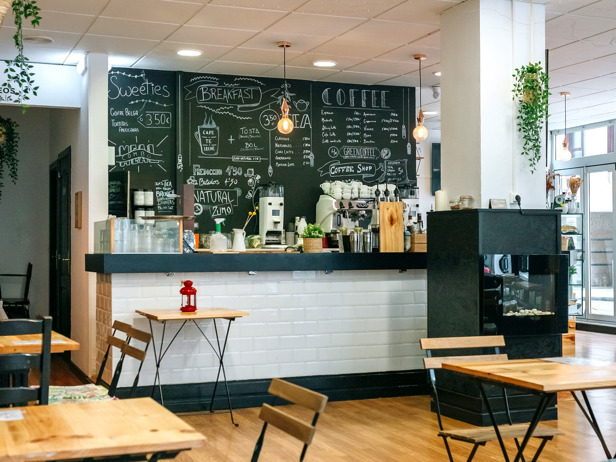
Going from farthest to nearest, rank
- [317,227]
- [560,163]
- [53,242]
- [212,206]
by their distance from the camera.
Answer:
[560,163], [53,242], [212,206], [317,227]

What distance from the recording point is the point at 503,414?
16.8 ft

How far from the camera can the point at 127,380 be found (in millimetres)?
5381

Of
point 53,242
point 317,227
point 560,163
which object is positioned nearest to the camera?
point 317,227

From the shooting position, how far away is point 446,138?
5606 mm

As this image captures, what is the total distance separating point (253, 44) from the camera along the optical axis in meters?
6.67

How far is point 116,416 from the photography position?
2039 millimetres

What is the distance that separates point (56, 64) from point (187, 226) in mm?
2195

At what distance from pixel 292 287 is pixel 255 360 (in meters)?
0.67

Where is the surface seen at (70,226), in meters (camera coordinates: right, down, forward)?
(-2.70, -0.05, 8.13)

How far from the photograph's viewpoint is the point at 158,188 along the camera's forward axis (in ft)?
25.1

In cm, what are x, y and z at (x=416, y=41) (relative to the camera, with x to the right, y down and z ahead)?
(100, -175, 655)

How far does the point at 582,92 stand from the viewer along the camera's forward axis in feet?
29.0

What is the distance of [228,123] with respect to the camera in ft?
26.0

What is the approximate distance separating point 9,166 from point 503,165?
7.33 metres

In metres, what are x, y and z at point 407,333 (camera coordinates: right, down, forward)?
(0.88, 0.90, 6.26)

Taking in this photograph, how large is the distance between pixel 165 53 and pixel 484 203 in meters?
3.58

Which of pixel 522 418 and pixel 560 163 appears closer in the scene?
pixel 522 418

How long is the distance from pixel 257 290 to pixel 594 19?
141 inches

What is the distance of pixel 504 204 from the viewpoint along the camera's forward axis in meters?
5.25

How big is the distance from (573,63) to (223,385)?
16.0 feet

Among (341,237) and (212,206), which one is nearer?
(341,237)

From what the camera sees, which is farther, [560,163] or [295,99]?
[560,163]
